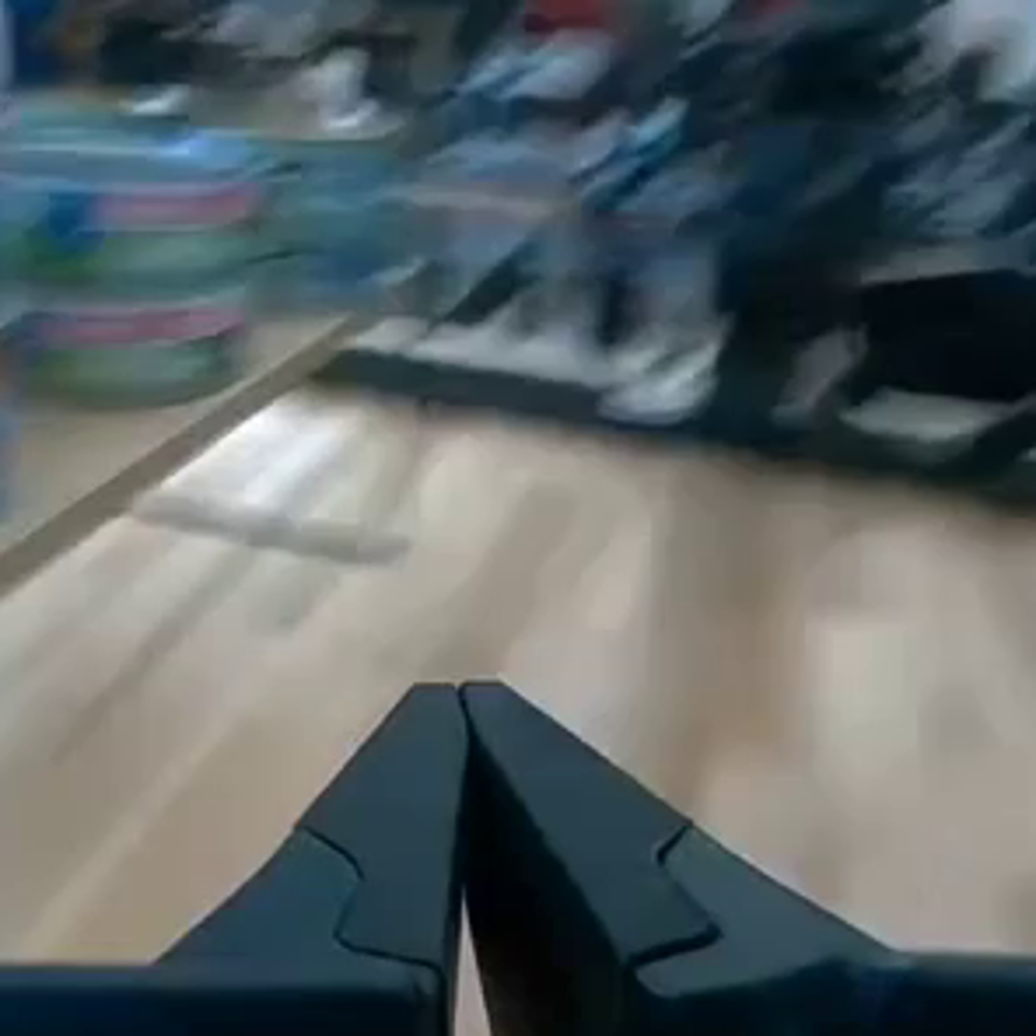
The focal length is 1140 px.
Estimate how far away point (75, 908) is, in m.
0.34
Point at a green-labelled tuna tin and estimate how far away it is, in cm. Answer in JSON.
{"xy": [113, 351], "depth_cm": 30.8}
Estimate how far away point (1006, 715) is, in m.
0.46
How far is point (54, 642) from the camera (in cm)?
47.7
